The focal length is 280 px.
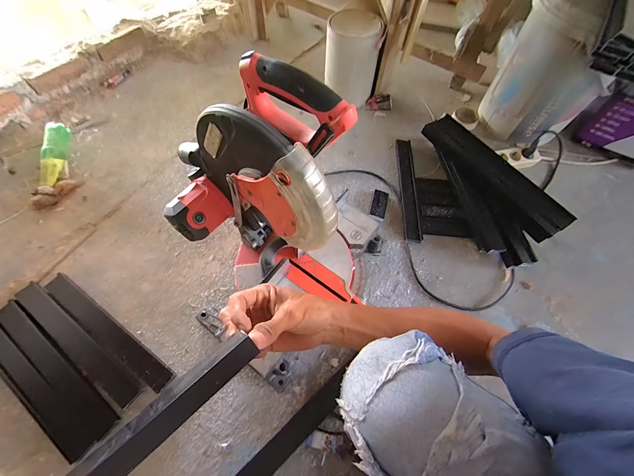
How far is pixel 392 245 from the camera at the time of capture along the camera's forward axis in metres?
0.76

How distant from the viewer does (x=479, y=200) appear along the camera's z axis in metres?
0.78

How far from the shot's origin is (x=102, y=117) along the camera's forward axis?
0.93 meters

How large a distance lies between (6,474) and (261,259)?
1.957 ft

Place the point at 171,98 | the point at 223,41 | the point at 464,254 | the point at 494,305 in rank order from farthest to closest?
the point at 223,41 → the point at 171,98 → the point at 464,254 → the point at 494,305

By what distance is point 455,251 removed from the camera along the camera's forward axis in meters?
0.76

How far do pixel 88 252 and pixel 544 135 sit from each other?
132.6 centimetres

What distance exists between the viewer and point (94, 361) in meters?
0.60

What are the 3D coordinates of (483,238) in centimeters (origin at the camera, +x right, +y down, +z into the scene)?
(43.9, 0.1, 75.0)

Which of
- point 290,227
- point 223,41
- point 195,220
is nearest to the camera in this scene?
point 290,227

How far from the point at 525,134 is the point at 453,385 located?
37.50 inches

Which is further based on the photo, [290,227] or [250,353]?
[290,227]

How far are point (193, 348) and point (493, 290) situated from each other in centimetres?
72.8

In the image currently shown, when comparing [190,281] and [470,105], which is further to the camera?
[470,105]

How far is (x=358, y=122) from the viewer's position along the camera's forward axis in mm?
973

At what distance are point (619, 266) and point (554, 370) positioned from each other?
2.398 ft

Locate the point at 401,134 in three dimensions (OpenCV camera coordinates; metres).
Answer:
(0.292, -0.358, 0.977)

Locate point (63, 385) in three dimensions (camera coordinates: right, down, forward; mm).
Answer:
(-511, 297, 572)

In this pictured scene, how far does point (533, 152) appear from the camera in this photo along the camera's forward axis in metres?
0.86

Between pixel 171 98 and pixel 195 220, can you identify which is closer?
pixel 195 220

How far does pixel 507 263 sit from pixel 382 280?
31.9cm

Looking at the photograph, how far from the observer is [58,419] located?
1.786 ft

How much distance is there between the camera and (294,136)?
0.45 m
